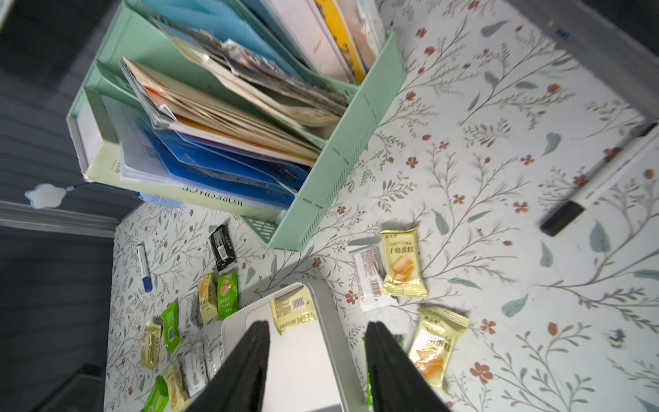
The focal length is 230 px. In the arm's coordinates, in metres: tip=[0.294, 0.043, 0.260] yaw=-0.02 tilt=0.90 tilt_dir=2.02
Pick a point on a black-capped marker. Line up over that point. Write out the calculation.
Black-capped marker: pixel (589, 192)
Where the gripper would land: (415, 297)
Error right in the picture ≈ 0.180 m
Error up in the picture ≈ 0.101 m
Picture right, in the arm's axes = (cos(yaw), sin(yaw)) = (cos(-0.02), sin(-0.02)) = (1.000, -0.020)
Picture up, in the arm's axes = (-sin(yaw), cos(yaw)) = (0.020, 1.000)
Move = error right × picture right + error up × picture up = 0.180 × (1.000, -0.020) + 0.101 × (0.020, 1.000) = (0.182, 0.097) m
New position = tip + move = (0.294, 0.043) + (0.182, 0.097) = (0.476, 0.140) m
Distance to move = √(0.182² + 0.097²) = 0.206 m
Lined up to begin with (within 0.02 m)? 0.206 ≥ 0.02, so no
